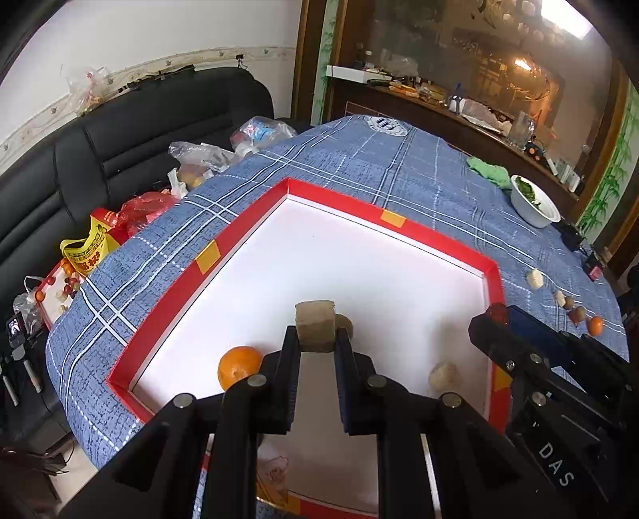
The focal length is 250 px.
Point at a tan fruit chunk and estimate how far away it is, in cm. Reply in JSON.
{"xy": [314, 325], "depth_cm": 10.6}
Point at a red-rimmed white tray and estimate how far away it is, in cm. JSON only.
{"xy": [435, 240], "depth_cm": 22.7}
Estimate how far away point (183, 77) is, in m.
0.665
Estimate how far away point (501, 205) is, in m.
0.363
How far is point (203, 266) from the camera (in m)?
0.166
